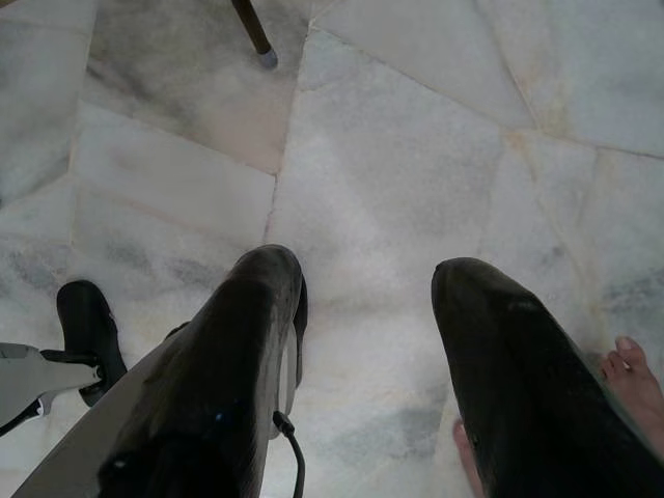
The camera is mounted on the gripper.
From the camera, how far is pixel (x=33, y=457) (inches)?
25.4 in

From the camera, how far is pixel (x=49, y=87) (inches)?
24.1 in

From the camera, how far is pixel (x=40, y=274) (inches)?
24.7 in

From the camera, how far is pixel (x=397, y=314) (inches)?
25.2 in

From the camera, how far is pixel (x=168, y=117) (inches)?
24.4 in

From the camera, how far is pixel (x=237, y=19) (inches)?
24.2 in

